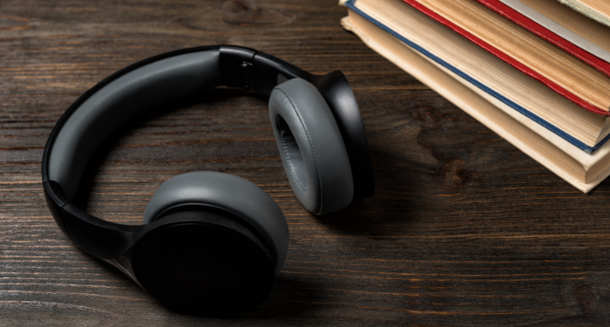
closest to cam between the ear cushion seen at (229, 201) and the padded headband cushion seen at (125, 109)?
=> the ear cushion
Does the black ear cup seen at (210, 243) fit in 5 cm of space side to side? (Y/N)
=> N
Let's figure out how wide the black headphones is.
=> 17.2 cm
